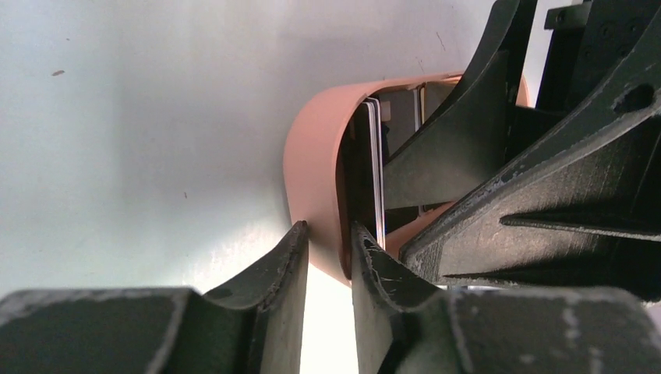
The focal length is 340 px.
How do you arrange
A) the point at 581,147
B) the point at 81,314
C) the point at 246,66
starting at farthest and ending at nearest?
the point at 246,66, the point at 581,147, the point at 81,314

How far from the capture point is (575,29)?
0.14 meters

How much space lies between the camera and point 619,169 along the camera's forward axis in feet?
0.34

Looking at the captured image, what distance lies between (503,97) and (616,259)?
0.08 meters

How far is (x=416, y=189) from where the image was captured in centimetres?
16.2

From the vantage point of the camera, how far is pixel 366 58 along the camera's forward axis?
18.7 centimetres

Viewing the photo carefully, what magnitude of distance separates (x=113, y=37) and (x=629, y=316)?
0.14 meters

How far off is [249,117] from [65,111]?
0.06 metres

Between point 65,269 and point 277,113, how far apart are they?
0.10 metres

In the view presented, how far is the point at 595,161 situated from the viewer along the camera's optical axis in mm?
101

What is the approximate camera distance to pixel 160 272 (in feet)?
0.43

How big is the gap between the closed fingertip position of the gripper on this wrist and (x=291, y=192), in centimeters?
2.4

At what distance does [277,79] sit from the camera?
15.2 centimetres

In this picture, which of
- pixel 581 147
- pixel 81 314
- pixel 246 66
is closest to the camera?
pixel 81 314

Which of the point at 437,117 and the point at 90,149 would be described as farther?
the point at 437,117

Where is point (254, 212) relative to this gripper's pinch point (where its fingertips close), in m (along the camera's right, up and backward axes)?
(-0.034, 0.007, -0.005)

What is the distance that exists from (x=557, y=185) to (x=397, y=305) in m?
0.07

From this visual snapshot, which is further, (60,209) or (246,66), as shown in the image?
(246,66)

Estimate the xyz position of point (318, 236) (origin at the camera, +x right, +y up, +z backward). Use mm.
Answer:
(-6, -21, -143)

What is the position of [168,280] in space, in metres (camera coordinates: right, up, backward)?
(-0.066, -0.037, -0.134)

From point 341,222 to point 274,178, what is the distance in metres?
0.04

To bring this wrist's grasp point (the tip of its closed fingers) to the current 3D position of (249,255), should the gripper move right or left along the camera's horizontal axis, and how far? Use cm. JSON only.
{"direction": "left", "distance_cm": 3.7}

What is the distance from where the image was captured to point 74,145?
0.354 feet

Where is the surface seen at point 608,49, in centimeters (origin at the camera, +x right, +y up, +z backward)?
(10.1, 5.1, -12.1)

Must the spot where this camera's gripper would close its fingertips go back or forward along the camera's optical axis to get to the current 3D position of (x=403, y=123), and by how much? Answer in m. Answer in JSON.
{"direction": "forward", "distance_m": 0.033}

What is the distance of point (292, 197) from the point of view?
0.15 metres
